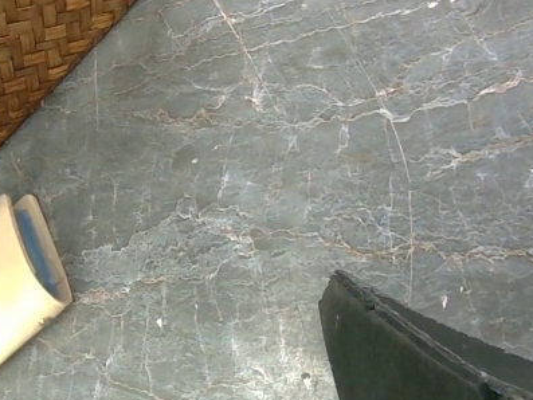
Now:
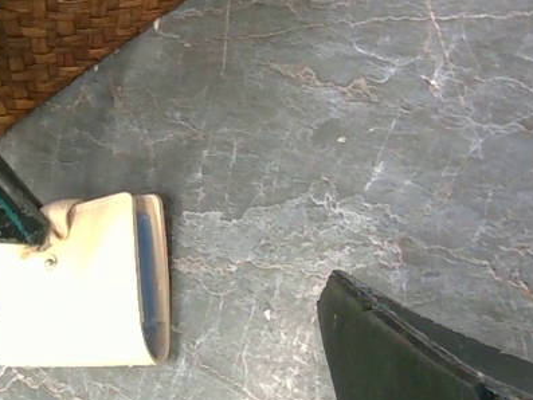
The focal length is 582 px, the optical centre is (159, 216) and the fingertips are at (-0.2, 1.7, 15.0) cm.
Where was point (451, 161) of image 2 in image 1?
[277, 159]
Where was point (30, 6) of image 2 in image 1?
out of view
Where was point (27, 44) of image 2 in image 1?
out of view
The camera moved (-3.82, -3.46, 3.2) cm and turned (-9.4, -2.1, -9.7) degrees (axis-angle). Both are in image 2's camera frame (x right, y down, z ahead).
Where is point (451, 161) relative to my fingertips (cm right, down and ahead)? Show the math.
Match in image 1: (277, 159)
Lens distortion: small
Corrected for the turn = (277, 159) rotated by (9.4, 2.1, 9.7) degrees = (319, 83)
Parallax in x = 319 - 451 = -132 px
Pixels from centre = 319 - 159 = 160 px
Depth = (focal length * move right - pixels from centre * move ahead) / parallax = (582 * (-3.82) - 160 * 3.2) / (-132) = (-2223.24 - 512) / (-132) = -2735.24 / (-132) = 20.7 cm
Right of the camera = (x - centre x) * depth / focal length = (451 - 159) * 20.7 / 582 = 10.4 cm
Down from the camera = (y - centre y) * depth / focal length = (161 - 216) * 20.7 / 582 = -2.0 cm
Offset = (right, down, depth) - fingertips = (10.4, -2.0, 20.7) - (-0.2, 1.7, 15.0) = (10.6, -3.7, 5.7) cm
Would the fingertips close on that exact spot? no
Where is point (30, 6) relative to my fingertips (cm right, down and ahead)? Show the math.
Match in image 1: out of view, so can't triangulate
Estimated depth ~ 26.5 cm
Right of the camera = (x - centre x) * depth / focal length = (30 - 159) * 26.5 / 582 = -5.9 cm
Down from the camera = (y - centre y) * depth / focal length = (6 - 216) * 26.5 / 582 = -9.6 cm
Offset = (right, down, depth) - fingertips = (-5.9, -9.6, 26.5) - (-0.2, 1.7, 15.0) = (-5.7, -11.3, 11.5) cm
Would the fingertips close on that exact spot? no
